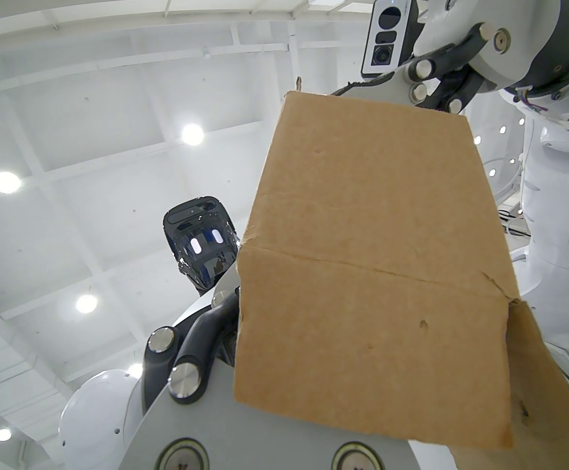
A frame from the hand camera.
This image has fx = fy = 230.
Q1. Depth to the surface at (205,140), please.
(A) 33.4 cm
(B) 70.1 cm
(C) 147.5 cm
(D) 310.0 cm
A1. D

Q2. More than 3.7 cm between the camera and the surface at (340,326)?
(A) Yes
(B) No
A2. A

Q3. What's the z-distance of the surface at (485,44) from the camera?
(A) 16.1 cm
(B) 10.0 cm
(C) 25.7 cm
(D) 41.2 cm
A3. B

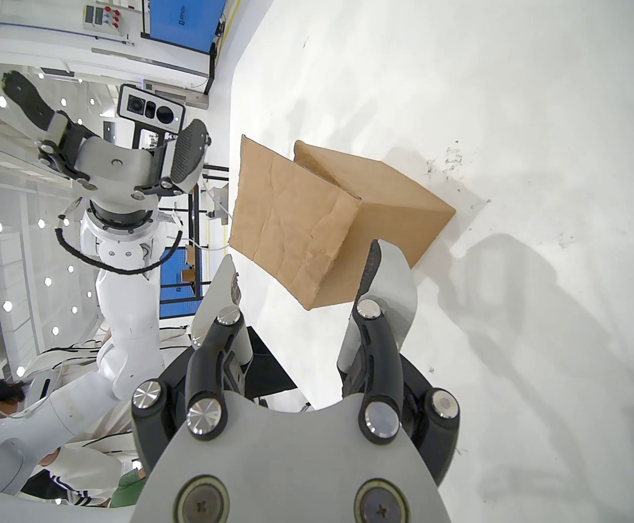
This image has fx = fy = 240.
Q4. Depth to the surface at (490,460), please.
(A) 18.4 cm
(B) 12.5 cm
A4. B

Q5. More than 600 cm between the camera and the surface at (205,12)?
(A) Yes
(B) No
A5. B

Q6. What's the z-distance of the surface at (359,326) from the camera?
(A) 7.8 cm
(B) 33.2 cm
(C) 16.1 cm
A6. A

